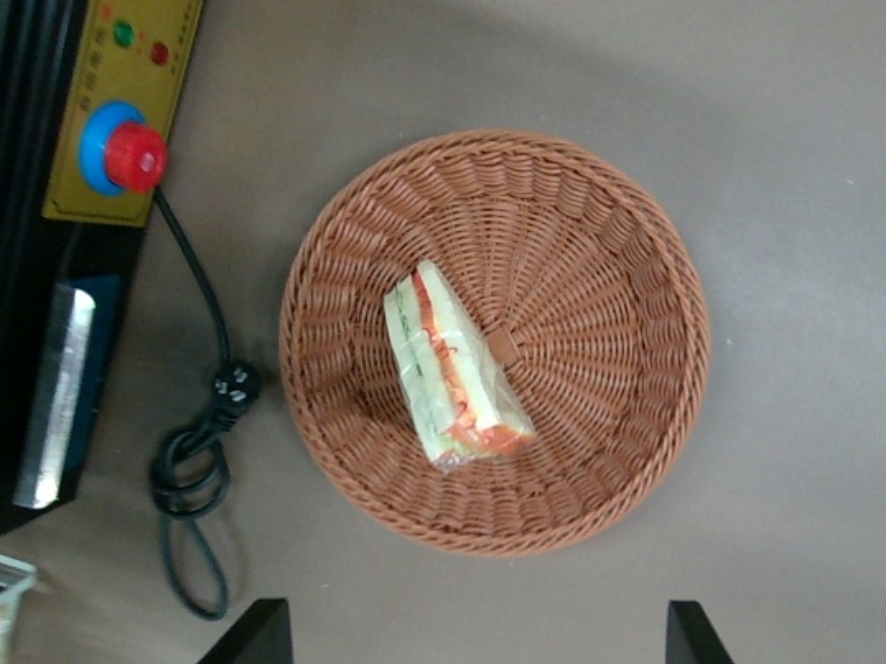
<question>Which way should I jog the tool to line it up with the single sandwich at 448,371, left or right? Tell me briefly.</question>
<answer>Horizontally, the single sandwich at 448,371 is offset from the gripper to the left.</answer>
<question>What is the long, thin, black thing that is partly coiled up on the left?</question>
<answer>A power cord with a plug</answer>
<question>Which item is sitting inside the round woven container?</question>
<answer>A sandwich</answer>
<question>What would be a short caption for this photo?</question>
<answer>Wrapped sandwich in a wicker basket</answer>
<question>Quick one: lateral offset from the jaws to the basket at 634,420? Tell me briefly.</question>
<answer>In the left-right direction, the basket at 634,420 is displaced from the claw by 9.1cm right.</answer>
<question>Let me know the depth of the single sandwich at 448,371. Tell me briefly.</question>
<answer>In this image, the depth of the single sandwich at 448,371 is roughly 39.1cm.</answer>
